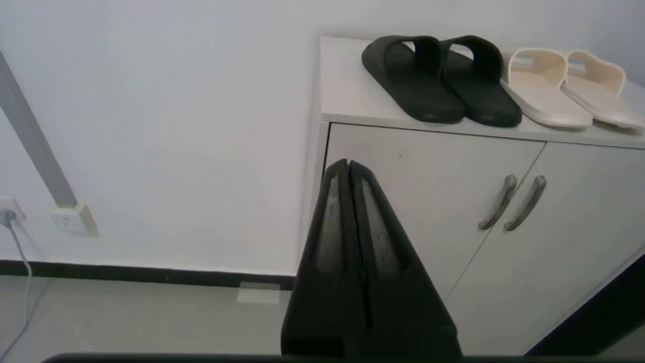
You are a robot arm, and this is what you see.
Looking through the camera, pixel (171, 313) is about 0.79 meters away.
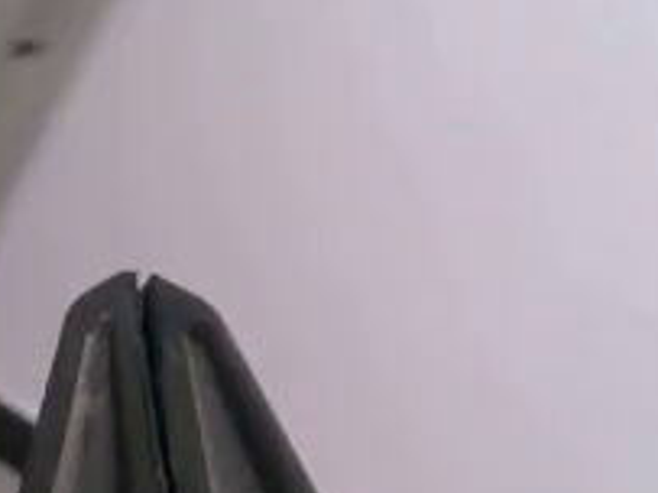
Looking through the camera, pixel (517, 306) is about 1.08 meters away.
